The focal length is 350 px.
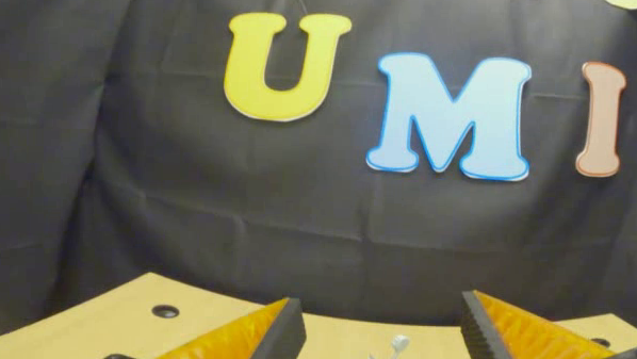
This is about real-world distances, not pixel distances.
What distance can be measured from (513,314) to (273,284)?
0.811 m

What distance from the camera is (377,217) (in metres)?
0.806

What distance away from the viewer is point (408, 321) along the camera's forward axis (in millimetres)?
788

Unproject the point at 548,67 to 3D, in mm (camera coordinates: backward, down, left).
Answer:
(-716, -336, -608)

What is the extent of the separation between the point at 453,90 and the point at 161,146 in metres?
0.831

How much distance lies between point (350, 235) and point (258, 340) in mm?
718

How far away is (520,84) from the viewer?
0.729 metres

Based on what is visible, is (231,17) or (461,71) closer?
(461,71)

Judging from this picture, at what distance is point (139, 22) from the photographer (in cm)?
96.0

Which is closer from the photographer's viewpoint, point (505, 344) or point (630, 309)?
point (505, 344)

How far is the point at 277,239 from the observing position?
2.799 feet

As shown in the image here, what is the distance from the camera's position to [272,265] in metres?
0.854

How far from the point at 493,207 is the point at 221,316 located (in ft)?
2.274

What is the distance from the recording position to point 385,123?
810 millimetres

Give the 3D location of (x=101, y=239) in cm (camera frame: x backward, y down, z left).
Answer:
(-97.3, 24.5, 74.6)

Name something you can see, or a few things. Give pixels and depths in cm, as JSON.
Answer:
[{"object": "toothbrush", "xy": [397, 343], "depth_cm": 36.1}, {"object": "black cloth wall", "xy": [385, 223], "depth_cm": 80.1}]

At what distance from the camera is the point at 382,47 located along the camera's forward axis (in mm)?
818
